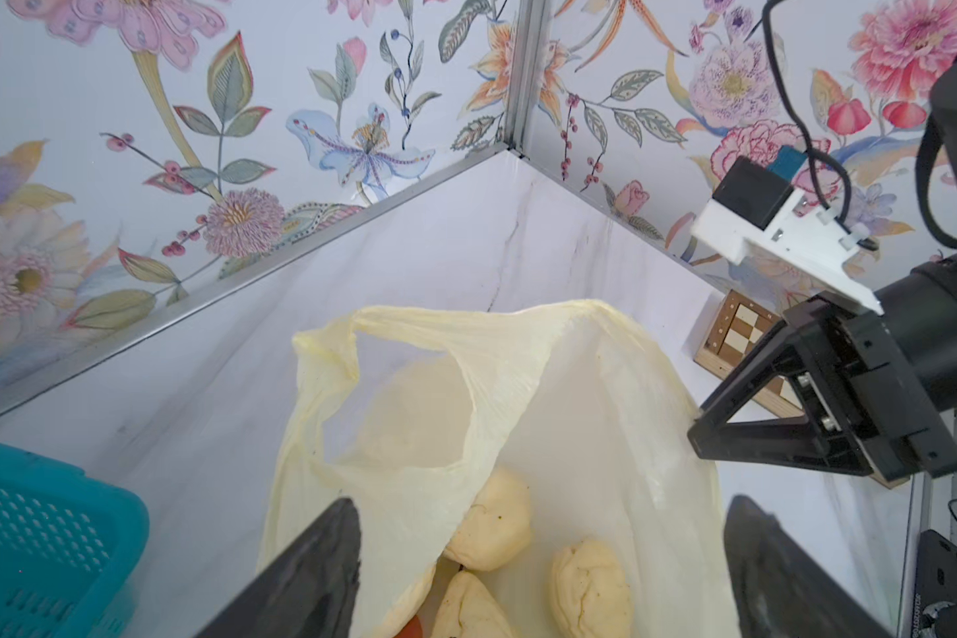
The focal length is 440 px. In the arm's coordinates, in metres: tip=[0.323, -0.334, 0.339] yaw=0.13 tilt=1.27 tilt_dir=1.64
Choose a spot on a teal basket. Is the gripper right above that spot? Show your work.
Teal basket: at (30, 536)
Going straight down, the gripper lands: below the image
Offset right in the image: about -0.297 m
Offset up in the image: about 0.064 m
Image right, in the arm's axes = (cos(yaw), sin(yaw)) = (cos(0.13), sin(0.13)) = (0.992, 0.130)
Image up, in the arm's axes = (-sin(yaw), cos(yaw)) = (-0.130, 0.992)
Move = offset right * image right + offset up * image up = -0.297 * (0.992, 0.130) + 0.064 * (-0.130, 0.992) = (-0.303, 0.025) m
Goal = tip + move = (0.323, -0.334) + (-0.303, 0.025) = (0.020, -0.309) m
Length of the move = sqrt((-0.303)^2 + 0.025^2) = 0.304 m
Lined up (within 0.02 m)? 0.304 >= 0.02, so no
